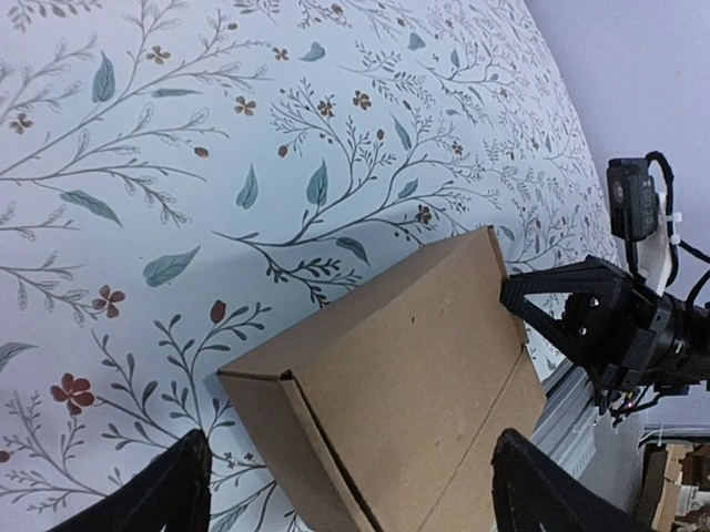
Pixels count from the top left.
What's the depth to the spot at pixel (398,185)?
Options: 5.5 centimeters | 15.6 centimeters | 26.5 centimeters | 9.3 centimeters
26.5 centimeters
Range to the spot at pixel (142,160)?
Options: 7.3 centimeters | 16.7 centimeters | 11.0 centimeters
16.7 centimeters
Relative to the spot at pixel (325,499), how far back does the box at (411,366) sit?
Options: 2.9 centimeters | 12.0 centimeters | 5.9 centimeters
2.9 centimeters
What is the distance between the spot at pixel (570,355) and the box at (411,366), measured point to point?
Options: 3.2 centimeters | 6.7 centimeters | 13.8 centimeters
13.8 centimeters
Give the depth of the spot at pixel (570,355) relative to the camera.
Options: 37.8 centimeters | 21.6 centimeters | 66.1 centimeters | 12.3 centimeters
21.6 centimeters
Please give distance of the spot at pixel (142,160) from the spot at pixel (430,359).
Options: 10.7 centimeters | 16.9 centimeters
16.9 centimeters
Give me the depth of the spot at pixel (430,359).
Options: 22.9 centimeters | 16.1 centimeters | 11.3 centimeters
16.1 centimeters
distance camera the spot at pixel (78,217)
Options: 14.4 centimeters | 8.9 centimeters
14.4 centimeters
